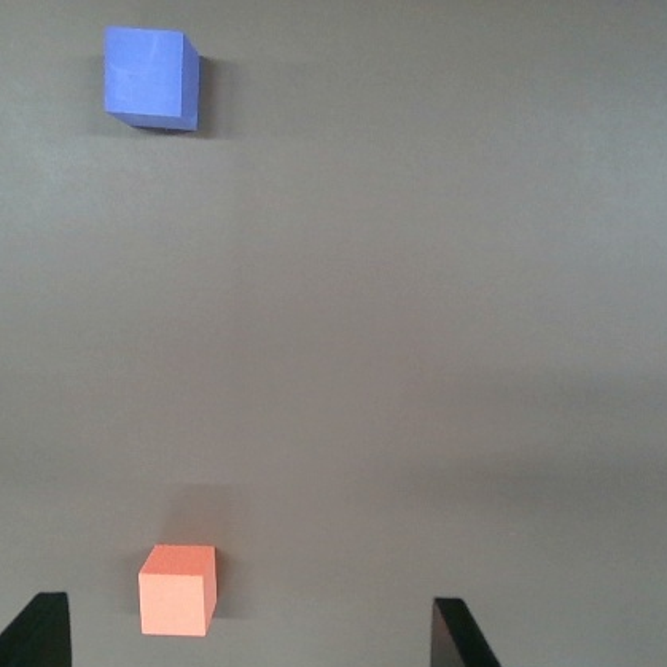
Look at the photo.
Q: Based on the wrist camera, what up or down move of the end effector aligns it with the sky-blue block at (153, 64)? (Unit: centimetres)
A: Up 26.3 cm
Q: Is the orange block at (177, 573) at a distance of less than 26 cm from the tips of the gripper fingers? Reply YES or NO.
A: NO
Q: What forward advance puts the fingertips level with the sky-blue block at (153, 64)? (Unit: centimetres)
A: About 32.6 cm
Q: Tell me which way, left or right, the TCP should go for the sky-blue block at (153, 64).
A: Left
